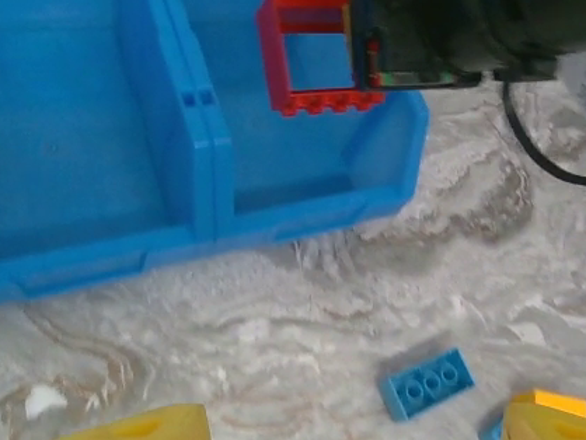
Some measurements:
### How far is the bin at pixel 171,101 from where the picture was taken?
33.4 centimetres.

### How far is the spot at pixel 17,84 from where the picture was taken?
41.7 centimetres.

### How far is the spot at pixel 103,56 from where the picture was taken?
44.6 centimetres.

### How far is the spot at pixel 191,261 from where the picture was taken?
39.7 centimetres.

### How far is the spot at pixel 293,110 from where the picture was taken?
30.1 centimetres.

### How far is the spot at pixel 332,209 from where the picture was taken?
38.1 centimetres.

